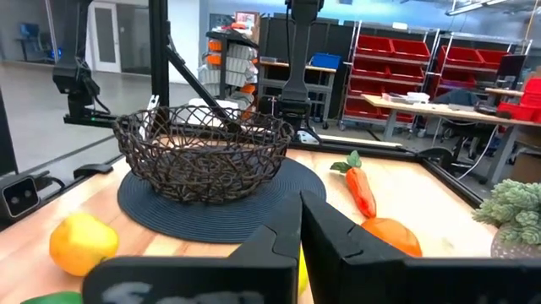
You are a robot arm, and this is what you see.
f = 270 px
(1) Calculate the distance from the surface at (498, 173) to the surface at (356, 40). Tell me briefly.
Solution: The real-world distance between the surface at (498, 173) and the surface at (356, 40) is approximately 2621 mm.
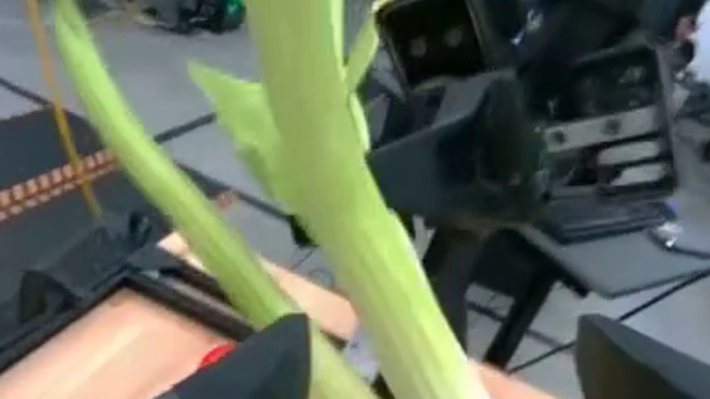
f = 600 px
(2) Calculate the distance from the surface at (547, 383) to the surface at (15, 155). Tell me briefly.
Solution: The real-world distance between the surface at (547, 383) and the surface at (15, 155) is approximately 2376 mm.
